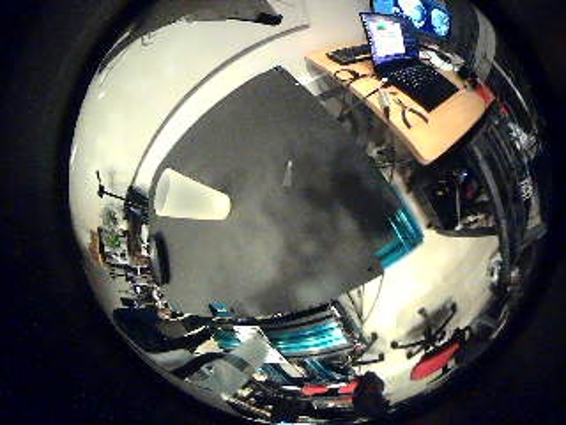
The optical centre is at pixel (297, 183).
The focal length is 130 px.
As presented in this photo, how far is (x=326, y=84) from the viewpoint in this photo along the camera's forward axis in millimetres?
764

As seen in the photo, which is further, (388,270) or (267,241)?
(388,270)

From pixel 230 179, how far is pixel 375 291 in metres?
1.201

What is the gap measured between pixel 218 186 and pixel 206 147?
0.218m

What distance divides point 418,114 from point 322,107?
28.8cm

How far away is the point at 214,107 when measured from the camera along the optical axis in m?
0.537

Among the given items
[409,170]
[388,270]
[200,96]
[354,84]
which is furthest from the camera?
[409,170]

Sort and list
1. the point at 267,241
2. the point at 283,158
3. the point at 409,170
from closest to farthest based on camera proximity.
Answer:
the point at 267,241 → the point at 283,158 → the point at 409,170

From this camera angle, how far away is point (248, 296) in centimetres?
22.8

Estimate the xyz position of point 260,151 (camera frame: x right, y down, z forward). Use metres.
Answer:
(-0.134, -0.082, 0.347)

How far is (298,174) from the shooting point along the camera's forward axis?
298 millimetres

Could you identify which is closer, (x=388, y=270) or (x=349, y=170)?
(x=349, y=170)

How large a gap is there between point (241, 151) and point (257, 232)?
0.242 meters

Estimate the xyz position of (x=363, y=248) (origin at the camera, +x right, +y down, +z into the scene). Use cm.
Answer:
(9.8, 12.3, 21.8)

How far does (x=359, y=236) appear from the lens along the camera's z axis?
8.94 inches

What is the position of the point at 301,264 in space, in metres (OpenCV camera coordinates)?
(-0.016, 0.163, 0.233)

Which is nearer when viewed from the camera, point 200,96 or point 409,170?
point 200,96

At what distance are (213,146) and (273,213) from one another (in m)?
0.374

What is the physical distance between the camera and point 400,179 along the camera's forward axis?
0.984m

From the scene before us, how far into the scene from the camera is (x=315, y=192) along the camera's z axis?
0.275 meters

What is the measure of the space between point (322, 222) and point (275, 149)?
218 mm

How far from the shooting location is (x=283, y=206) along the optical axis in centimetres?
28.1

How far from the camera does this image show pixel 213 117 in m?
0.498
